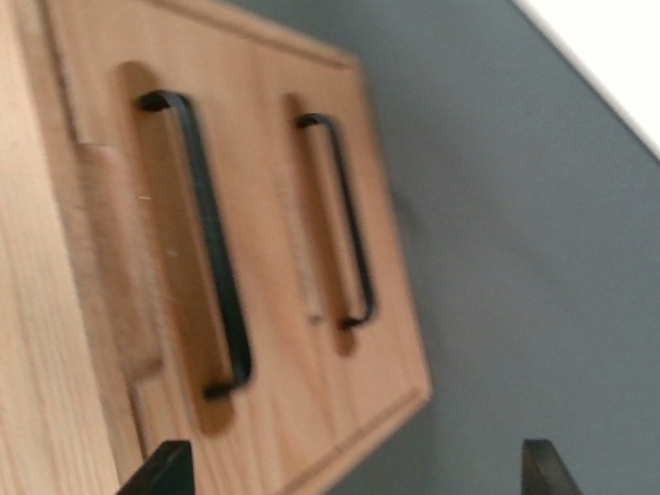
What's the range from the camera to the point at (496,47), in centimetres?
47.2 centimetres
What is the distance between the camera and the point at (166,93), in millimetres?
300 millimetres
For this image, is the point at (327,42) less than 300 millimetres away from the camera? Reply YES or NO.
NO
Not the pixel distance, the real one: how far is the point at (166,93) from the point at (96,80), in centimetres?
3.2 centimetres
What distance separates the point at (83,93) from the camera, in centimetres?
28.0 centimetres
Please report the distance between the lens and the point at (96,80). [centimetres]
28.7 centimetres
